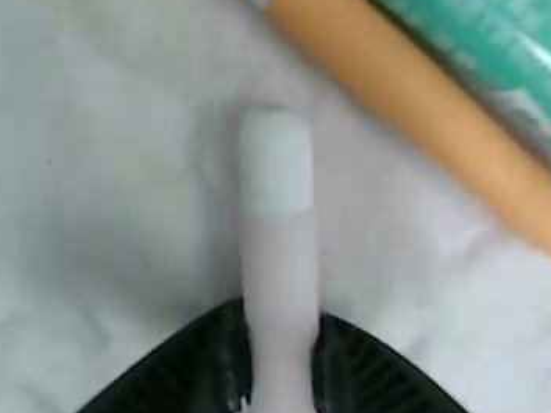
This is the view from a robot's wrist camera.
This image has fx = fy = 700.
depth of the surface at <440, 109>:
0.103 meters
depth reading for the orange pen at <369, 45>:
0.100 meters
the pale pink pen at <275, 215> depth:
0.112 meters
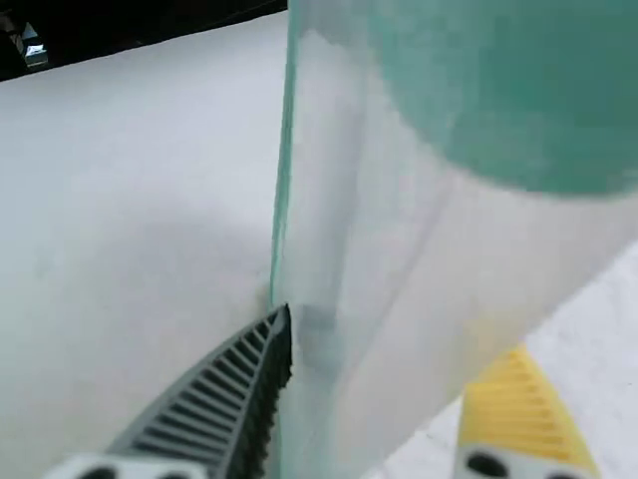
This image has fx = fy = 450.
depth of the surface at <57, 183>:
0.317 meters
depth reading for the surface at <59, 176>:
0.321 meters
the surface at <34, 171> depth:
0.325 meters
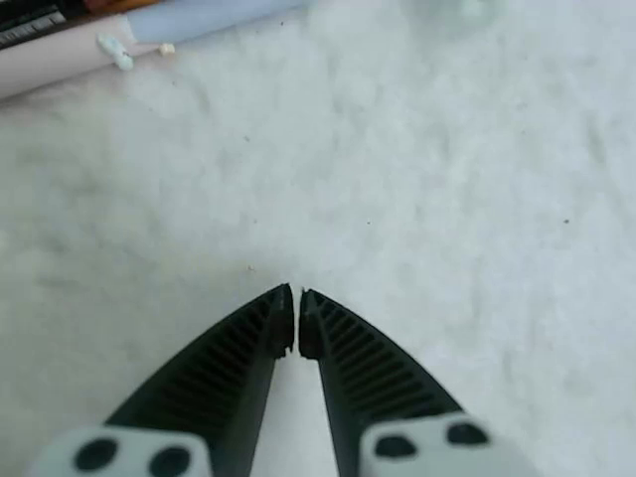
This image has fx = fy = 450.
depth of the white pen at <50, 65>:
0.132 meters
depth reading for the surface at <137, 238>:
0.138 meters
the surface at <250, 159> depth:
0.143 meters
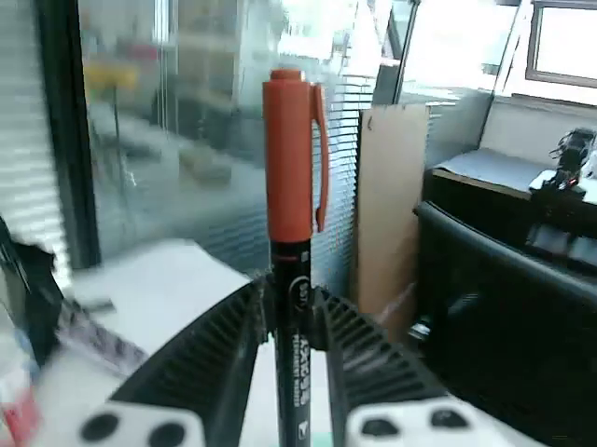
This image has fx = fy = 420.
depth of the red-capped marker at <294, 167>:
0.108 meters
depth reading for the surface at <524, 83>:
1.709 meters
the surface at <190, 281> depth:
0.732 meters
